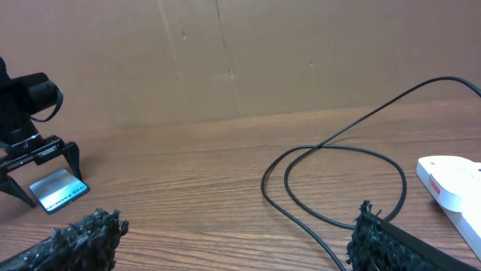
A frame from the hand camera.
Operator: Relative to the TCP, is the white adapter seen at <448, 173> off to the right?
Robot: yes
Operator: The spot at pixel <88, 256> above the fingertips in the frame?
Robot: no
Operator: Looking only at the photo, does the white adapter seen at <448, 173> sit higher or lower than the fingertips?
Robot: higher
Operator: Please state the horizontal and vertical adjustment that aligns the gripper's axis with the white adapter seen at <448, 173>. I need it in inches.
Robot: right 9.2 in, down 3.1 in
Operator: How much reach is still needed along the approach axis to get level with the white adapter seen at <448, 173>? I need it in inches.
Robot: about 6.2 in
